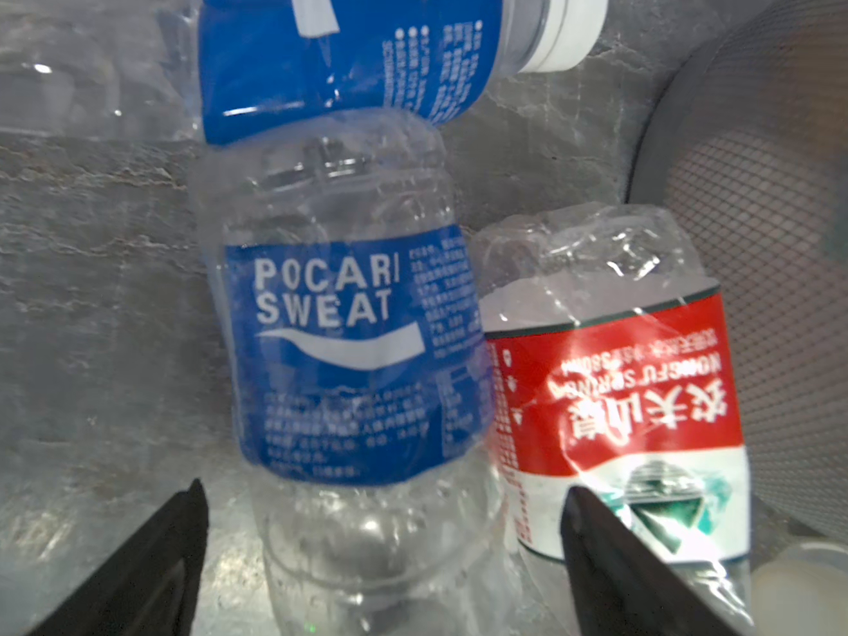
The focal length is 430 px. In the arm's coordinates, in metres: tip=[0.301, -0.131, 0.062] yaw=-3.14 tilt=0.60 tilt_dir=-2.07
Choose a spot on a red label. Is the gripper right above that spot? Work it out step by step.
Red label: at (617, 399)
Where the gripper would land: (369, 521)
Offset right in the image ≈ 0.066 m
Offset up in the image ≈ 0.020 m
Image right, in the arm's axes = (cos(yaw), sin(yaw)) = (cos(-3.14), sin(-3.14)) = (-1.000, -0.002)
Image up, in the arm's axes = (-sin(yaw), cos(yaw)) = (0.002, -1.000)
Move = offset right * image right + offset up * image up = 0.066 * (-1.000, -0.002) + 0.020 * (0.002, -1.000) = (-0.066, -0.020) m
Target = tip + move = (0.301, -0.131) + (-0.066, -0.020) = (0.235, -0.151) m
Distance to move = sqrt((-0.066)^2 + (-0.020)^2) = 0.069 m
Lined up (within 0.02 m)? 0.069 >= 0.02, so no
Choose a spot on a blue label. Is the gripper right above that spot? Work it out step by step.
Blue label: at (335, 358)
Where the gripper would land: (369, 521)
Offset right in the image ≈ -0.010 m
Offset up in the image ≈ 0.034 m
Image right, in the arm's axes = (cos(yaw), sin(yaw)) = (cos(-3.14), sin(-3.14)) = (-1.000, -0.002)
Image up, in the arm's axes = (-sin(yaw), cos(yaw)) = (0.002, -1.000)
Move = offset right * image right + offset up * image up = -0.010 * (-1.000, -0.002) + 0.034 * (0.002, -1.000) = (0.010, -0.034) m
Target = tip + move = (0.301, -0.131) + (0.010, -0.034) = (0.311, -0.165) m
Distance to move = sqrt(0.010^2 + (-0.034)^2) = 0.035 m
Lined up (within 0.02 m)? 0.035 >= 0.02, so no
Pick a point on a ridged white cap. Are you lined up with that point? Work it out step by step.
Ridged white cap: at (573, 11)
Where the gripper would land: (369, 521)
Offset right in the image ≈ 0.060 m
Offset up in the image ≈ 0.119 m
Image right, in the arm's axes = (cos(yaw), sin(yaw)) = (cos(-3.14), sin(-3.14)) = (-1.000, -0.002)
Image up, in the arm's axes = (-sin(yaw), cos(yaw)) = (0.002, -1.000)
Move = offset right * image right + offset up * image up = 0.060 * (-1.000, -0.002) + 0.119 * (0.002, -1.000) = (-0.060, -0.119) m
Target = tip + move = (0.301, -0.131) + (-0.060, -0.119) = (0.241, -0.250) m
Distance to move = sqrt((-0.060)^2 + (-0.119)^2) = 0.133 m
Lined up (within 0.02 m)? 0.133 >= 0.02, so no
